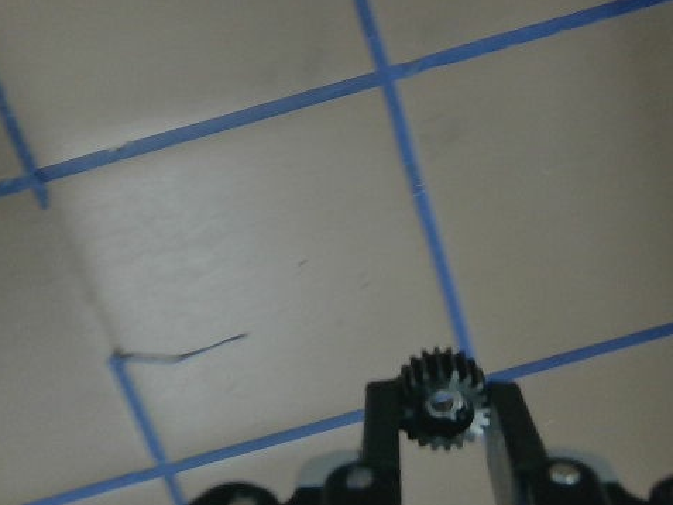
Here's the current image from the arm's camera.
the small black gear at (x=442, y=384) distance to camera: 0.15m
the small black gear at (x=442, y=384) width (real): 0.02m
